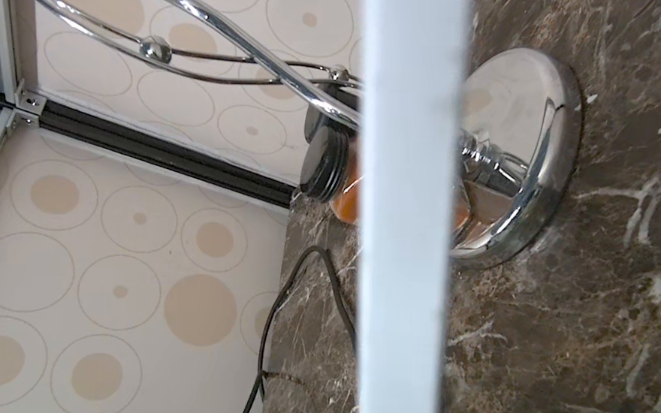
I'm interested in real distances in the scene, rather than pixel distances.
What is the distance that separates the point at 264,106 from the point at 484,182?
0.49 metres

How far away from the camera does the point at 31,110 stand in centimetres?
76.9

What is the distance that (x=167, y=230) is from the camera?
812 mm

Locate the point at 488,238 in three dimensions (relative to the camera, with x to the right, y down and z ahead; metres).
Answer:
(0.102, 0.020, 0.312)

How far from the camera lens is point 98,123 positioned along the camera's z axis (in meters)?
0.81

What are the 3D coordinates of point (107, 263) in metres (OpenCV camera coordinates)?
(-0.314, 0.080, 0.754)

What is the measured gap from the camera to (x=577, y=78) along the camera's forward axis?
30.5 centimetres

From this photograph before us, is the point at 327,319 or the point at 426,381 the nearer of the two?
the point at 426,381

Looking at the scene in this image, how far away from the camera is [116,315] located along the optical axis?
0.73 meters

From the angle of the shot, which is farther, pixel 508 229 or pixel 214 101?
pixel 214 101

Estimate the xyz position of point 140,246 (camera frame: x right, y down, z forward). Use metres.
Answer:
(-0.278, 0.060, 0.784)

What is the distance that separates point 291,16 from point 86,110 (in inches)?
14.31

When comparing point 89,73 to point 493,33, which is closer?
point 493,33

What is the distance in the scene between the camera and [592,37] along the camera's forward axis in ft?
1.00

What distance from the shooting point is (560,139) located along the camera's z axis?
285mm

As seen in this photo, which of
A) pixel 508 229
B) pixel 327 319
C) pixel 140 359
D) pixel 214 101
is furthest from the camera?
pixel 214 101

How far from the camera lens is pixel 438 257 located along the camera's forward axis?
3.8cm

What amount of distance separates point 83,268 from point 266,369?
11.26 inches

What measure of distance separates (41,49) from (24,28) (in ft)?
0.12

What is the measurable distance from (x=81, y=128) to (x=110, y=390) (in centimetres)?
35.7

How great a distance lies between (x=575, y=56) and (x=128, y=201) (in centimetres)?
67.9

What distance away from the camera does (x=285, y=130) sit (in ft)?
2.61

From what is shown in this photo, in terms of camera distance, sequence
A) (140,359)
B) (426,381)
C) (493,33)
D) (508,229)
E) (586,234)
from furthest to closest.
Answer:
(140,359)
(493,33)
(508,229)
(586,234)
(426,381)
